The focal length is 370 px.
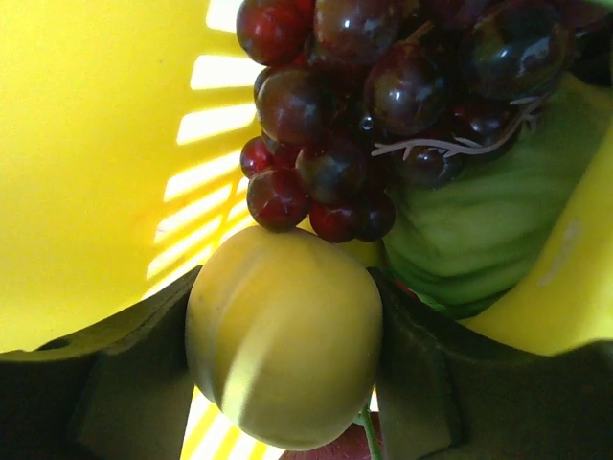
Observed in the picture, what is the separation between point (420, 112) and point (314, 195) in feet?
0.112

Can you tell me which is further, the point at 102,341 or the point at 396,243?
the point at 396,243

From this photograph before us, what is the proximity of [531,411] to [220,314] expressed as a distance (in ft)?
0.235

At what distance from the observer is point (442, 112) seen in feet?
0.257

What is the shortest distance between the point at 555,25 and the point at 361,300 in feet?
0.239

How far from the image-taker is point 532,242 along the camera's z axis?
9.7 centimetres

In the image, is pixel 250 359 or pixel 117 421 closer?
pixel 117 421

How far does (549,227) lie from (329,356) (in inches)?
2.57

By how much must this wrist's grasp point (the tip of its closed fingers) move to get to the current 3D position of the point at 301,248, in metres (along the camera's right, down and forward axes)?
(0.006, -0.013, -0.042)

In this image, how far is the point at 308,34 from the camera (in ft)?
0.273

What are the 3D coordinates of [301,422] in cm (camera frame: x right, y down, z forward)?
(-0.1, 5.0, 9.6)

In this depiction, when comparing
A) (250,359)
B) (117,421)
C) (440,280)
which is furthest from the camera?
(440,280)

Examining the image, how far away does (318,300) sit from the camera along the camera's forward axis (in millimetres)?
96

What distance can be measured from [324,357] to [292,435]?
2.3 cm

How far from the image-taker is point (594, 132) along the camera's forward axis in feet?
0.291

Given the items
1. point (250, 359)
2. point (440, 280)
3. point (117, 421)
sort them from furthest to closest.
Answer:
point (440, 280)
point (250, 359)
point (117, 421)

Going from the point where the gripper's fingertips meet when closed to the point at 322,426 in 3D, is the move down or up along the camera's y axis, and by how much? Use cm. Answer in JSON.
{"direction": "down", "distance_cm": 3.3}

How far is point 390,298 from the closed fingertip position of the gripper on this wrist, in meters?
0.051

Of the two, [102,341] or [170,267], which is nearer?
[102,341]

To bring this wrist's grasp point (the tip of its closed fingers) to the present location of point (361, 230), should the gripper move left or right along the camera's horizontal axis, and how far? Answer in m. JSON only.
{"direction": "right", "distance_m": 0.023}

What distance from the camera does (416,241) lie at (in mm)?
115

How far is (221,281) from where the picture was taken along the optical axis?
0.102 m

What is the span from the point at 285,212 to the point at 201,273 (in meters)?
0.031

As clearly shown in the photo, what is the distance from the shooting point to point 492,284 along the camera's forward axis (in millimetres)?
105

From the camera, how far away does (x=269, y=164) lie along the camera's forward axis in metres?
0.113

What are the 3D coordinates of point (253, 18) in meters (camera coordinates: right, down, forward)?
(-0.011, -0.046, 0.082)

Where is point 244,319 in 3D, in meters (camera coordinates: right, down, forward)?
(-0.015, 0.024, 0.095)
